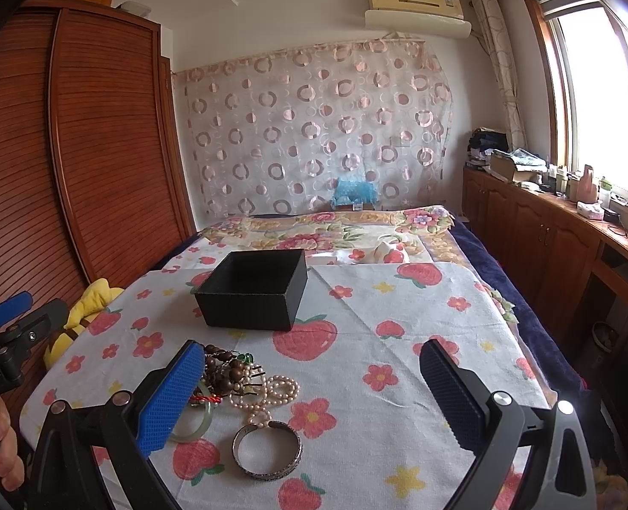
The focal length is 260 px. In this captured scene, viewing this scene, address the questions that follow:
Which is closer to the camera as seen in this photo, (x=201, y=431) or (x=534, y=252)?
(x=201, y=431)

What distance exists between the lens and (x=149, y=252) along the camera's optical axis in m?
1.09

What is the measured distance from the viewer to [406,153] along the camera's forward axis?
1936 mm

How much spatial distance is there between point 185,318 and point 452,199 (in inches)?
89.53

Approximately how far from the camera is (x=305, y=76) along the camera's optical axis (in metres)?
1.76

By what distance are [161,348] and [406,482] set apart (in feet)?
1.09

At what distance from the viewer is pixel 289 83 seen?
1.79m

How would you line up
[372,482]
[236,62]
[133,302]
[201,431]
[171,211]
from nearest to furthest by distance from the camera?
[372,482] < [201,431] < [133,302] < [171,211] < [236,62]

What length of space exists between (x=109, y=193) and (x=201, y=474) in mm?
1112

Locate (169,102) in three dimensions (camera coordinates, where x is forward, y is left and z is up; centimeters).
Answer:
(176.6, 125.5, 136.8)

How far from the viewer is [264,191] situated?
2210 millimetres

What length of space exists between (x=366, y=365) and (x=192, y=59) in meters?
2.66

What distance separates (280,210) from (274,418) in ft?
7.06

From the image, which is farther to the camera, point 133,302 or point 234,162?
point 234,162

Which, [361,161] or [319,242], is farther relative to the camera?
[361,161]

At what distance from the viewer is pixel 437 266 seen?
42.2 cm

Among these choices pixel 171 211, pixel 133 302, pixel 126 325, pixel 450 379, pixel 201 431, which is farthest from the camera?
pixel 171 211

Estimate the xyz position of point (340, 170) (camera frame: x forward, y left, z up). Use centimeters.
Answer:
(210.4, -21.5, 70.4)

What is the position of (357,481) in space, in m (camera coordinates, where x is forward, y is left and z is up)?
(0.144, -0.034, -0.173)

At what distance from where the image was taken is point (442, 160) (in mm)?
1919

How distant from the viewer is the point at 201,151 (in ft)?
6.82

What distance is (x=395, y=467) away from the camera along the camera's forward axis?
0.15 metres

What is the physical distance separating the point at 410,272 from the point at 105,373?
49.6cm
